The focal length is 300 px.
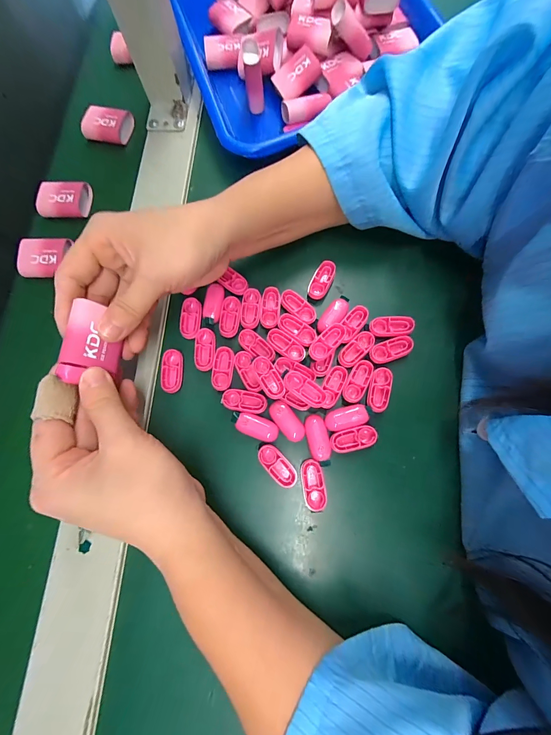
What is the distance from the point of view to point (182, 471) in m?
0.174

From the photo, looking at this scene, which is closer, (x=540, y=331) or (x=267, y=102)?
(x=540, y=331)

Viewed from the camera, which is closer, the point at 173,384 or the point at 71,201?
the point at 173,384

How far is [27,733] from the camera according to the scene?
1.162ft

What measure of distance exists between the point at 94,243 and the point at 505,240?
26.5 cm

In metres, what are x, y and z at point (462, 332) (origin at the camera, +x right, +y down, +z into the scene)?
(0.166, -0.031, 0.271)

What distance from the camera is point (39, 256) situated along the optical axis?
0.876 ft

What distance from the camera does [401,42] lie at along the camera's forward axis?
0.307 metres

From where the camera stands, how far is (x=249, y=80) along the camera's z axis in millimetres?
285

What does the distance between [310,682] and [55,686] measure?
1.630ft

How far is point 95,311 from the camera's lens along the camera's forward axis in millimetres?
193

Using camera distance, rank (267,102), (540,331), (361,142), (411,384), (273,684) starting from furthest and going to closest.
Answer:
(267,102) → (411,384) → (361,142) → (540,331) → (273,684)

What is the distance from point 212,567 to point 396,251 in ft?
0.897

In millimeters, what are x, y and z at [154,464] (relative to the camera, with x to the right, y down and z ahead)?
(-65, 52, 165)

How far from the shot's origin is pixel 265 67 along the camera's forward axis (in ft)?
0.980

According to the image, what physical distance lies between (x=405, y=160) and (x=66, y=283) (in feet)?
0.802

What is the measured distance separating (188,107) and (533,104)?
0.986 feet

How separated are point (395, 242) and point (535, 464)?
19.6cm

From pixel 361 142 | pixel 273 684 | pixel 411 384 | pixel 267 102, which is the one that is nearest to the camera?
pixel 273 684

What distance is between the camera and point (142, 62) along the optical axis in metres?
0.278

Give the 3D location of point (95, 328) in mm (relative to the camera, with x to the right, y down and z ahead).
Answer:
(-113, -25, 192)

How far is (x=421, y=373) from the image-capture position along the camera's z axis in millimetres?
275

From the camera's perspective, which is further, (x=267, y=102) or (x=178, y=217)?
(x=267, y=102)
